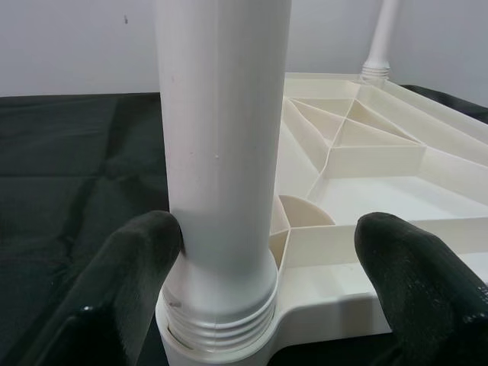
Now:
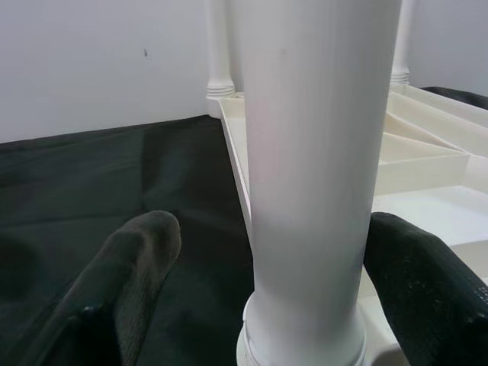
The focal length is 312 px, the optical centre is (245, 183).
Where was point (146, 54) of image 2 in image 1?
[126, 21]
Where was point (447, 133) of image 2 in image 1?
[412, 127]
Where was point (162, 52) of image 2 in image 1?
[142, 20]
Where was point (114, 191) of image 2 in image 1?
[77, 154]
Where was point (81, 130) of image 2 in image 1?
[54, 93]
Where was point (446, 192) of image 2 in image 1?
[399, 180]
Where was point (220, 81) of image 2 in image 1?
hidden
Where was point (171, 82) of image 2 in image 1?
[150, 53]
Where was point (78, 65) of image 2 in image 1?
[53, 25]
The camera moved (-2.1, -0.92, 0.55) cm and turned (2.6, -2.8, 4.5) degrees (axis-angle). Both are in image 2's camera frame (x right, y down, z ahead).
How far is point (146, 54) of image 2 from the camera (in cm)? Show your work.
Match in image 1: (126, 21)
Lens distortion: small
Without the rotation = (126, 21) rotated by (-2.6, 2.8, -4.5) degrees = (134, 50)
Parallax in x = 134 − 146 = -12 px
Pixels from centre = 134 − 245 = -111 px
Depth = (focal length × move right − pixels from centre × move ahead) / parallax = (312 × (-2.1) − (-111) × 0.55) / (-12) = (-655.2 − (-61.05)) / (-12) = -594.15 / (-12) = 49.5 cm
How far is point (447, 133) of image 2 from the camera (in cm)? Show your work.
Match in image 1: (412, 127)
Lens distortion: small
Without the rotation = (412, 127) rotated by (-2.6, 2.8, -4.5) degrees = (426, 126)
Parallax in x = 426 − 447 = -21 px
Pixels from centre = 426 − 245 = 181 px
Depth = (focal length × move right − pixels from centre × move ahead) / parallax = (312 × (-2.1) − 181 × 0.55) / (-21) = (-655.2 − 99.55) / (-21) = -754.75 / (-21) = 35.9 cm
